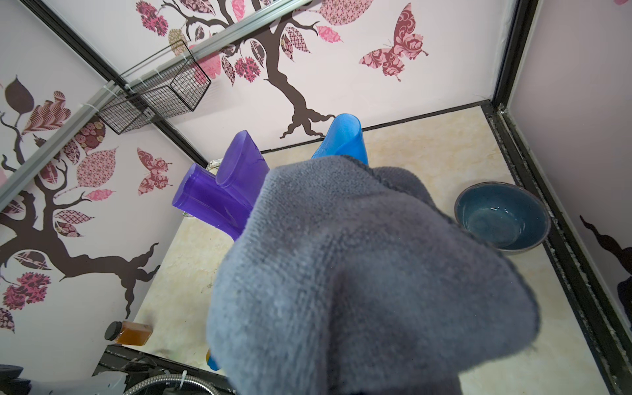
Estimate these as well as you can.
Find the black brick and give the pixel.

No black brick visible.

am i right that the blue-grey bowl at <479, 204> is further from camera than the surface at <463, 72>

No.

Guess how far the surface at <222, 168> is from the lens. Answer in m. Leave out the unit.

0.520

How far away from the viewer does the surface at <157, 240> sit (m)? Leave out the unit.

0.907

